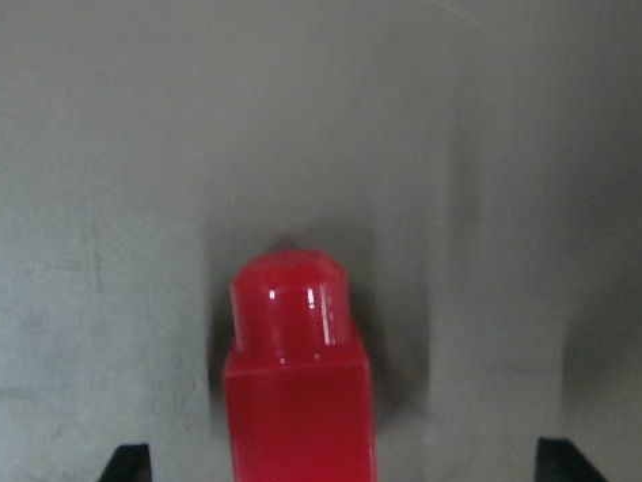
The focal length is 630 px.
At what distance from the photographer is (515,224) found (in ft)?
0.524

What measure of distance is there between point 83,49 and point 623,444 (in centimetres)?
17.2

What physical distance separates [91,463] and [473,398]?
4.05 inches

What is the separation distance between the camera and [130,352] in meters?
0.161

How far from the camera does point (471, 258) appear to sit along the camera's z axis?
6.34 inches

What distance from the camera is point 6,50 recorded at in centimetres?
14.5

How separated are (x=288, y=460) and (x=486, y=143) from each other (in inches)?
3.45

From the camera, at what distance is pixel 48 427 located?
0.164 metres

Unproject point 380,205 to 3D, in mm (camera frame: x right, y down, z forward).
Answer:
(15, -9, 157)

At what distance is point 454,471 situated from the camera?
6.80 inches

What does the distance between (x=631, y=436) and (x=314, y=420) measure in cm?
9.4

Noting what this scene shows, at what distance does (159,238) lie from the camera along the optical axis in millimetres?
156

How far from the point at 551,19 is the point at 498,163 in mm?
36

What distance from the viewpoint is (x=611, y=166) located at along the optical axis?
0.158 m

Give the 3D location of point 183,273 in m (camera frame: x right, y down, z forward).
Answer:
(-0.035, 0.008, 0.158)

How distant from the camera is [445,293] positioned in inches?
6.40

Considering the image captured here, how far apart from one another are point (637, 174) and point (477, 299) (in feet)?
0.163

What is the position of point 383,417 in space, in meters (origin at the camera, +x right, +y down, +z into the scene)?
(0.016, 0.047, 0.169)
